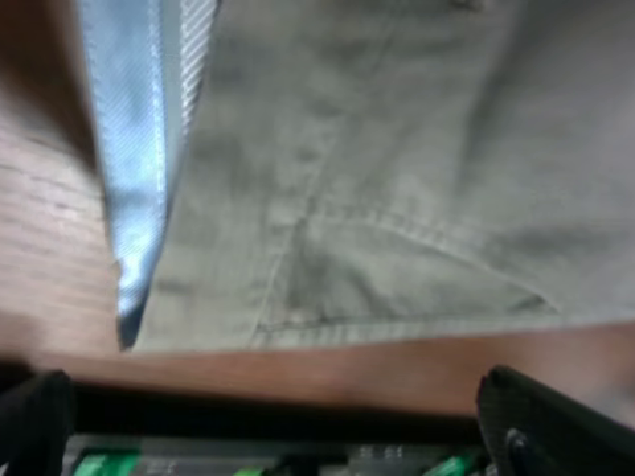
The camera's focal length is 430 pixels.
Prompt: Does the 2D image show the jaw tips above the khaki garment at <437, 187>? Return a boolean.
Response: False.

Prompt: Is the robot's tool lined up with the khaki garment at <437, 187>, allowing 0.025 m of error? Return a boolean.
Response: false

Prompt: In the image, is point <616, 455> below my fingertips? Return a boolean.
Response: True.

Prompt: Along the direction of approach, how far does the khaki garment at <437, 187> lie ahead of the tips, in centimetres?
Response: Something like 6.4 cm.

